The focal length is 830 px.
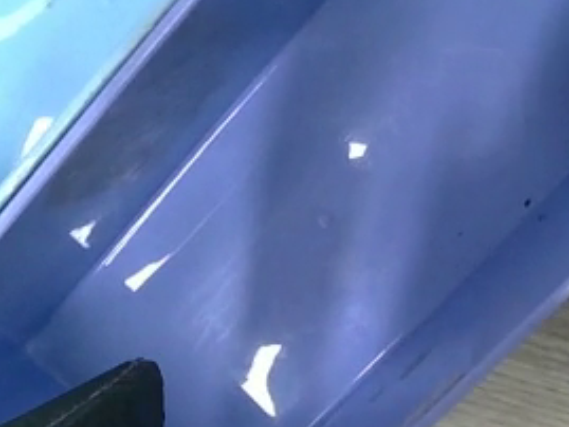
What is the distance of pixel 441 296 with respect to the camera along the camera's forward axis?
0.195 meters

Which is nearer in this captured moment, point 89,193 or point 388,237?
point 89,193

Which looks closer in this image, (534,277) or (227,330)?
(534,277)

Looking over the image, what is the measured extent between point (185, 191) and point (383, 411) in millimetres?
76

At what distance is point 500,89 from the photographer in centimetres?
18.8

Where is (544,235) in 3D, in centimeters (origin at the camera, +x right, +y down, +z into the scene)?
(5.2, 0.4, 15.9)

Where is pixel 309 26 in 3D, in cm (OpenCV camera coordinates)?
(0.6, -4.3, 19.6)

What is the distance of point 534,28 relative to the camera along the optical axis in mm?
185

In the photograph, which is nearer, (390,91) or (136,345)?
(390,91)

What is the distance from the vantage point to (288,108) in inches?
7.88

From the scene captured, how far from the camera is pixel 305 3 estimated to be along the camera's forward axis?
0.610 ft

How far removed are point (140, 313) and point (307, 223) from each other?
1.93 inches

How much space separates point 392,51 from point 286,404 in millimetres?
90

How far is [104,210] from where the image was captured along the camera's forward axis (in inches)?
7.40

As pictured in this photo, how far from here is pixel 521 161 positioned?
18.8 cm

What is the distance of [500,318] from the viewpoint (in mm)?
143

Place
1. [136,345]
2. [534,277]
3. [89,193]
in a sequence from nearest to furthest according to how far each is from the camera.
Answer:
[534,277], [89,193], [136,345]

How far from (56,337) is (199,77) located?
8.7cm

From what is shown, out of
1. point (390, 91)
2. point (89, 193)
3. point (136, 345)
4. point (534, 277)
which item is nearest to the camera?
point (534, 277)

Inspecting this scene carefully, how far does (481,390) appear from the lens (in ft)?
0.655

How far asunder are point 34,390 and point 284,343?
0.207 ft

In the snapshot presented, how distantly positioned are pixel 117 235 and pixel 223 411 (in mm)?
51

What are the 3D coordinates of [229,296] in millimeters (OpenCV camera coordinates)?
(-13, 21, 209)
